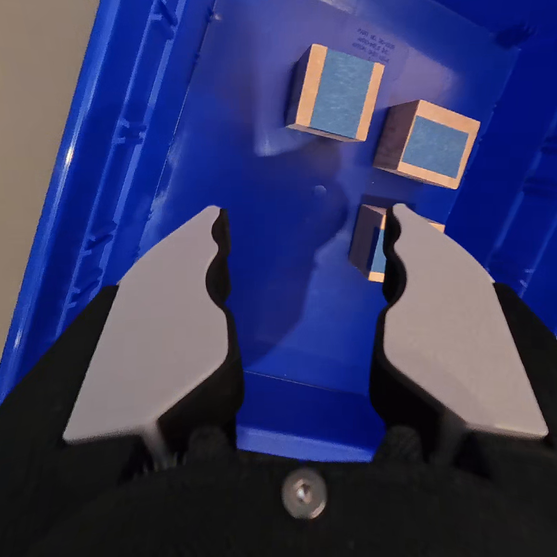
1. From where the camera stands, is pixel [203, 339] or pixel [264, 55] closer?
pixel [203, 339]
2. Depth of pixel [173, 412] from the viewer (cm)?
7
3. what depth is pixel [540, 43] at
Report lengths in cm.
20
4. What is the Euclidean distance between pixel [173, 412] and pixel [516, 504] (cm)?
5
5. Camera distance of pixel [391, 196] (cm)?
24
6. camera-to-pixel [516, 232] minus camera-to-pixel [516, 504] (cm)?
14
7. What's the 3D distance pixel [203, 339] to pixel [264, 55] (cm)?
18
